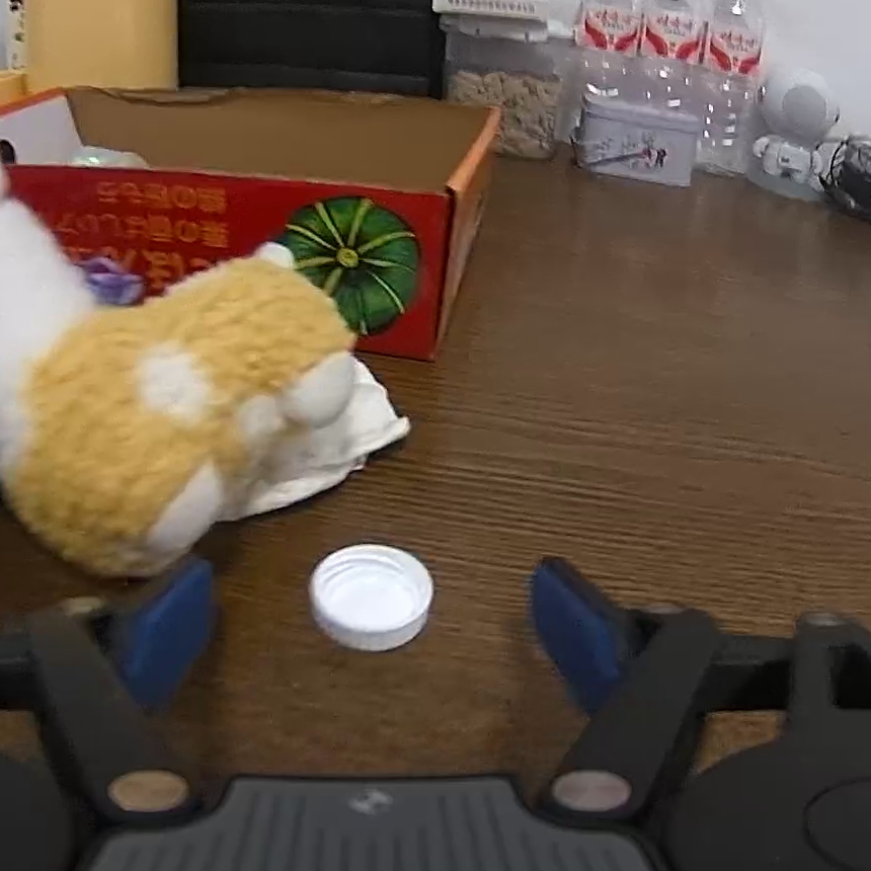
In this frame rotated by 180 degrees, is the plush alpaca to the right or left of the white bottle cap at (x=372, y=595)?
right
Would the claim 'the plush alpaca sits to the left of the white bottle cap at (x=372, y=595) from the camera's view' be accurate?
yes
Is the red cardboard box at (x=189, y=240) closer to the image's left edge than to its right edge?
yes
Cropping in from just one edge, from which edge, top or bottom, would the plush alpaca survive longer than the white bottle cap at (x=372, y=595)?
bottom
Panning which way, right or left, would be sensible if you want the red cardboard box at (x=189, y=240) centred in the shot?
left
